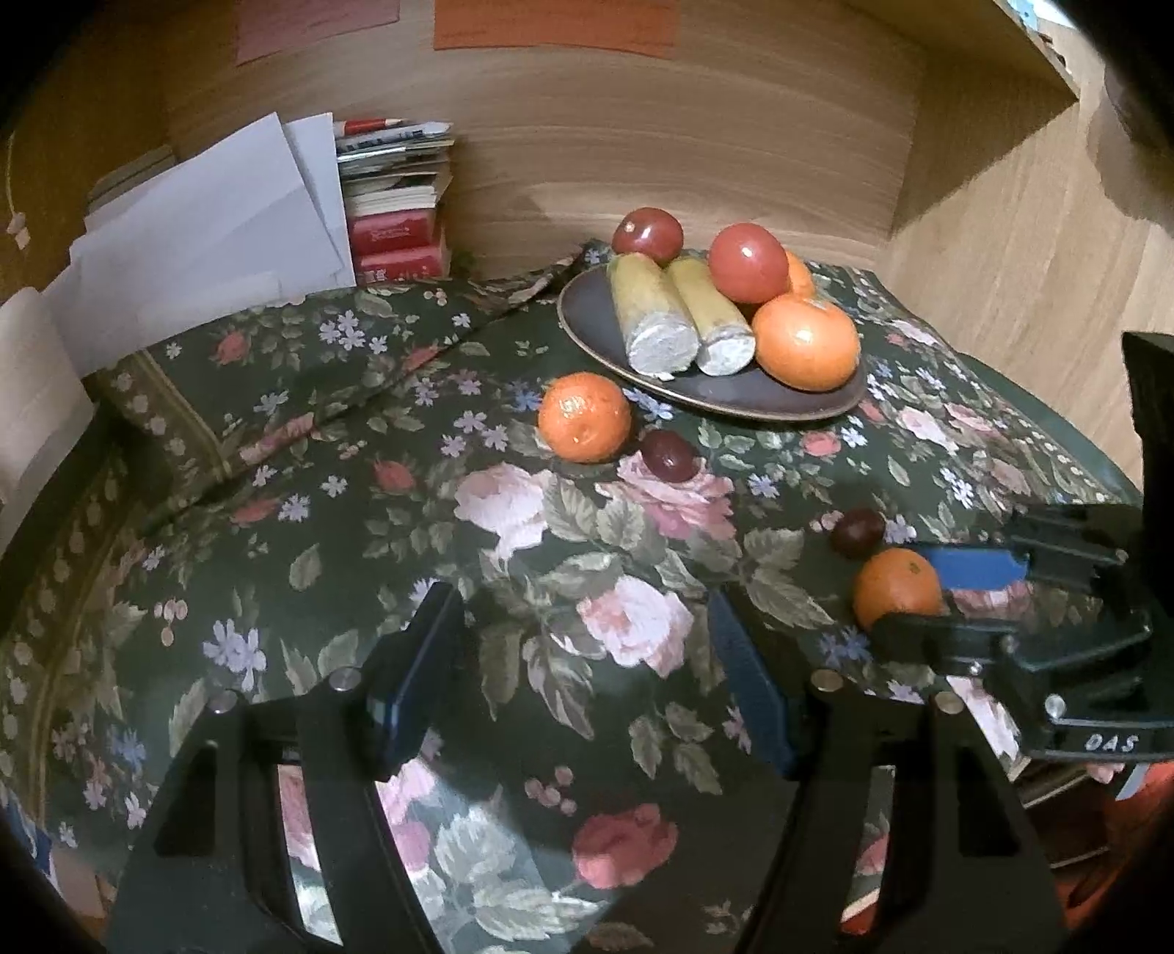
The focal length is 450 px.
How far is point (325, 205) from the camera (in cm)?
21.2
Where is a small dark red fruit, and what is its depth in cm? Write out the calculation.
Pixel: (670, 455)
Edge pixels: (647, 432), (689, 479)
Size in the image = √((689 − 647)² + (479 − 432)²) = 63 px
Real size ≈ 2.6 cm
Distance from the camera = focal length × real size ÷ size in the image = 450 × 2.6 ÷ 63 = 18.6 cm
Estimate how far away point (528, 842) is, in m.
0.084
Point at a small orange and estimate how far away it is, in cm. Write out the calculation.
Pixel: (585, 415)
Edge pixels: (542, 402), (628, 435)
Size in the image = √((628 − 542)² + (435 − 402)²) = 92 px
Real size ≈ 3.7 cm
Distance from the camera = focal length × real size ÷ size in the image = 450 × 3.7 ÷ 92 = 18.1 cm
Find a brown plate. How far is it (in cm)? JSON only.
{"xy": [752, 395], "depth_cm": 22.3}
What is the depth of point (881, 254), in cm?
43.3
